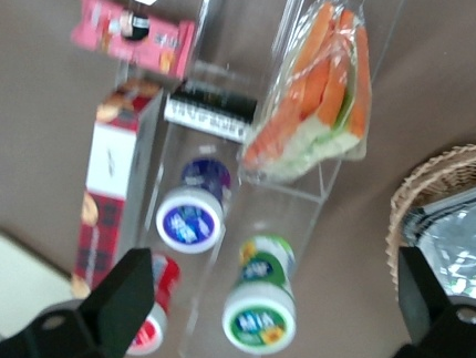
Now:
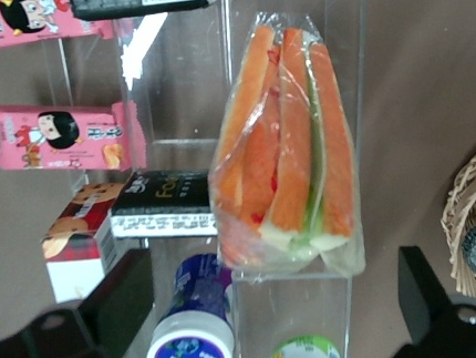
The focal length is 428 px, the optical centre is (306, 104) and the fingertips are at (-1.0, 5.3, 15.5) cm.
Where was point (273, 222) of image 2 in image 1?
[318, 116]
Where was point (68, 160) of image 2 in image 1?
[131, 53]
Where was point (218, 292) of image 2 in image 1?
[219, 186]
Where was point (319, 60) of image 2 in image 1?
[360, 38]
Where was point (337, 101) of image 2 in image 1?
[366, 67]
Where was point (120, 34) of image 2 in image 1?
out of view
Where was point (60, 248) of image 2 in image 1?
[110, 115]
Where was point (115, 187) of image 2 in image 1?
[153, 87]
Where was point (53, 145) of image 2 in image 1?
[124, 38]
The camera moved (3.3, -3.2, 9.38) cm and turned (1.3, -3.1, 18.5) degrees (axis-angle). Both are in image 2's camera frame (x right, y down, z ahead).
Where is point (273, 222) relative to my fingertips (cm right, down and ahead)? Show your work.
Same point in image 1: (318, 116)
Lens distortion: small
With the camera's turn undone = (318, 116) rotated by (-1.3, 3.1, -18.5) degrees = (346, 117)
Parallax in y = 117 - 222 = -105 px
Pixels from centre = 117 - 104 = 13 px
Depth = (focal length * move down - pixels from centre * move ahead) / parallax = (428 * (-3.2) - 13 * 9.38) / (-105) = (-1369.6 - 121.94) / (-105) = -1491.54 / (-105) = 14.2 cm
Right of the camera = (x - centre x) * depth / focal length = (273 - 306) * 14.2 / 428 = -1.1 cm
Down from the camera = (y - centre y) * depth / focal length = (222 - 104) * 14.2 / 428 = 3.9 cm
Offset = (right, down, depth) - fingertips = (-1.1, 3.9, 14.2) - (-1.0, 5.3, 15.5) = (-0.1, -1.4, -1.3) cm
Is that point where the fingertips would close? maybe
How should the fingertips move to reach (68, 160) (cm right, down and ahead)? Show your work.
Same point in image 1: (131, 53)
Lens distortion: small
With the camera's turn undone = (131, 53) rotated by (-1.3, 3.1, -18.5) degrees = (152, 117)
Parallax in x = 152 - 68 = 84 px
Pixels from centre = 152 - 306 = -154 px
Depth = (focal length * move right - pixels from centre * move ahead) / parallax = (428 * 3.3 - (-154) * 9.38) / 84 = (1412.4 - (-1444.52)) / 84 = 2856.92 / 84 = 34.0 cm
Right of the camera ~ -19.1 cm
Down from the camera ~ 4.4 cm
Offset = (right, down, depth) - fingertips = (-19.1, 4.4, 34.0) - (-1.0, 5.3, 15.5) = (-18.1, -0.9, 18.5) cm
Is that point where the fingertips would close? no
